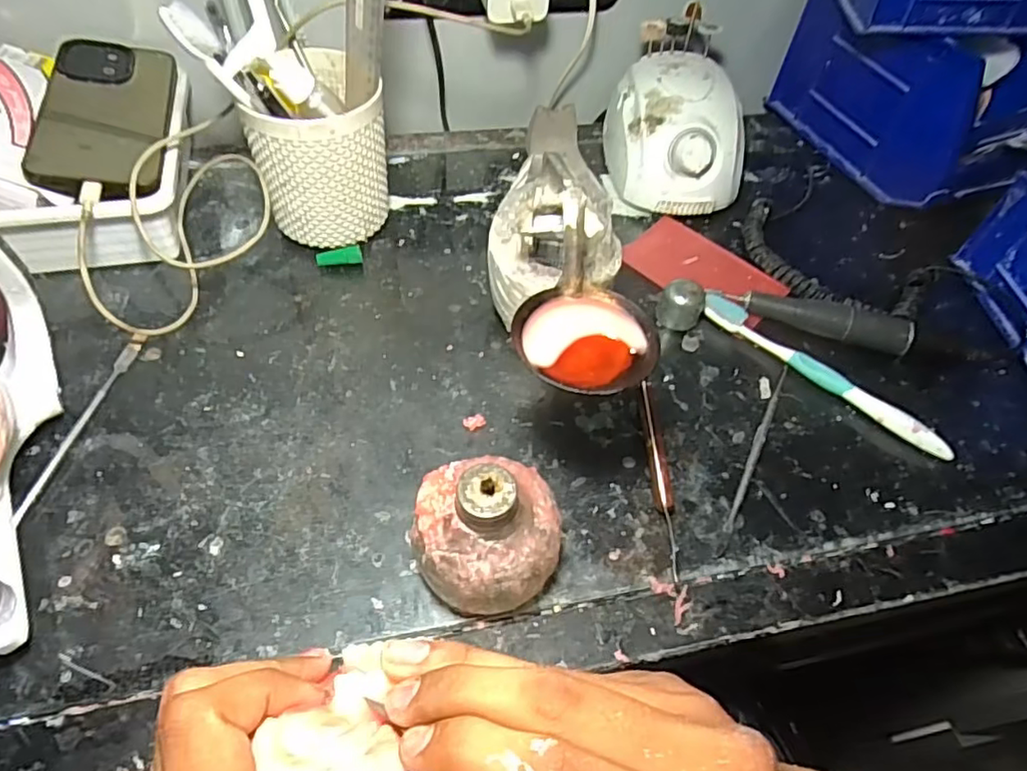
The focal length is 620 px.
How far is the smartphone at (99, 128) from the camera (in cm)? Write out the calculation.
Edge pixels: (102, 41), (73, 198)
Physical span across the line of sight ≈ 11.6 cm
Span in the image = sqrt((102 - 73)^2 + (198 - 41)^2) = 160 px
Depth = focal length * physical span / span in the image = 620 * 11.6 / 160 = 45.0 cm
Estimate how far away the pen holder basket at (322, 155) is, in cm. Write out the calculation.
Edge pixels: (315, 47), (315, 249)
Physical span across the line of sight ≈ 15.1 cm
Span in the image = 249 - 47 = 202 px
Depth = focal length * physical span / span in the image = 620 * 15.1 / 202 = 46.3 cm
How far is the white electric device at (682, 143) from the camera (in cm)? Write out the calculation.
Edge pixels: (676, 50), (676, 216)
Physical span across the line of sight ≈ 14.4 cm
Span in the image = 216 - 50 = 166 px
Depth = focal length * physical span / span in the image = 620 * 14.4 / 166 = 53.8 cm
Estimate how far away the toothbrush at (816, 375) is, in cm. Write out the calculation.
Edge pixels: (705, 300), (953, 460)
Physical span across the line of sight ≈ 20.7 cm
Span in the image = sqrt((953 - 705)^2 + (460 - 300)^2) = 295 px
Depth = focal length * physical span / span in the image = 620 * 20.7 / 295 = 43.5 cm
